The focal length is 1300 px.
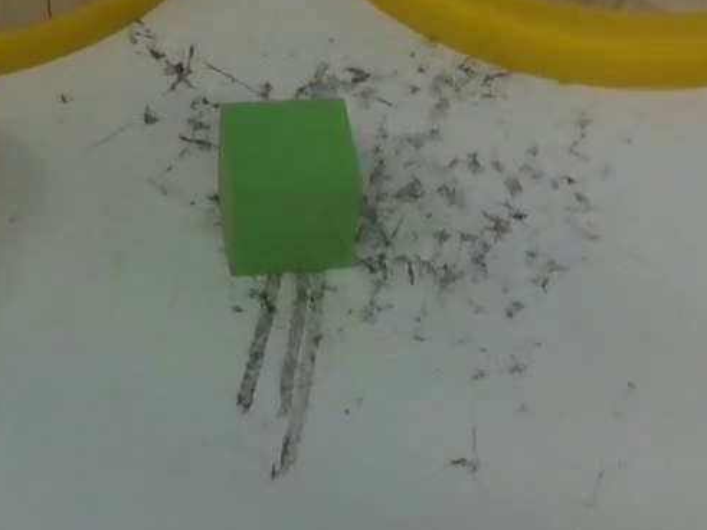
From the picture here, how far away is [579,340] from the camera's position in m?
0.36

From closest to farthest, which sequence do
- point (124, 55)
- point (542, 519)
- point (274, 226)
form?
point (542, 519) → point (274, 226) → point (124, 55)

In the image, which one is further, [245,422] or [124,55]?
[124,55]

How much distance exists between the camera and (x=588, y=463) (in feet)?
1.10

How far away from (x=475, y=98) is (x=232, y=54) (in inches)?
3.07

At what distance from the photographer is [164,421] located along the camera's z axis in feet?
1.09

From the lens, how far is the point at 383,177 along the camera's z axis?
1.289 ft

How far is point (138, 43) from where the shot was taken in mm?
420

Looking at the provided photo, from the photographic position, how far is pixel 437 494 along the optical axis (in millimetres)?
326

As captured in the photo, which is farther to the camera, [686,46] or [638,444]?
[686,46]

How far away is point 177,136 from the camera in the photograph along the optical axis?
396 millimetres

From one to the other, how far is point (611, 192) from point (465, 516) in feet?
0.40

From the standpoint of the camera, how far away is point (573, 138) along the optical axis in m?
0.41

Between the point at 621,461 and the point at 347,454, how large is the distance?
0.228 feet

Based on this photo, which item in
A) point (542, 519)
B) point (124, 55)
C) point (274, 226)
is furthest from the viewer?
point (124, 55)

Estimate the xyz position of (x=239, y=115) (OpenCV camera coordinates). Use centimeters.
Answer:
(-3.1, -4.0, 35.5)

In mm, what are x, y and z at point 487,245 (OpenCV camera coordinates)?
(38, -5, 380)

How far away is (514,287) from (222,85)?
0.11 m

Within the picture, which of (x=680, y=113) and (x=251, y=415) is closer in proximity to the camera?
(x=251, y=415)

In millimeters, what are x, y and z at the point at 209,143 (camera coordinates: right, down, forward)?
(-43, -37, 395)

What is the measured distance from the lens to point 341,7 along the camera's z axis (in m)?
0.44

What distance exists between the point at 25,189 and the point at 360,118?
0.344 feet

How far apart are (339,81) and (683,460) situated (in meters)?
0.16
